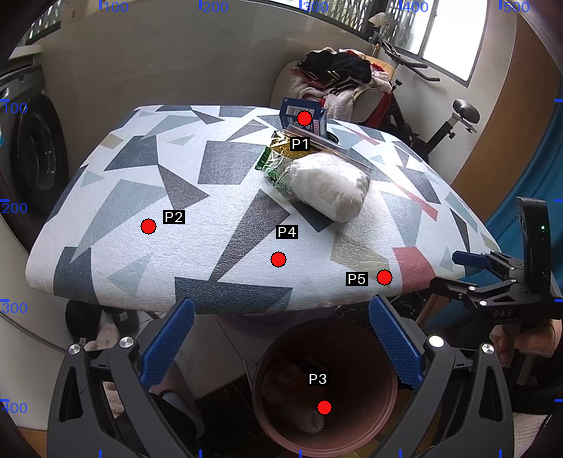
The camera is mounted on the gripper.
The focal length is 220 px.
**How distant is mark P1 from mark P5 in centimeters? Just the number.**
29.2

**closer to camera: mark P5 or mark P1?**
mark P5

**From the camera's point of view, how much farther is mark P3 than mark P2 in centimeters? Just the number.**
16.0

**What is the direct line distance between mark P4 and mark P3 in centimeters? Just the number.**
43.0

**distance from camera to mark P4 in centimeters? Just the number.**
23.5

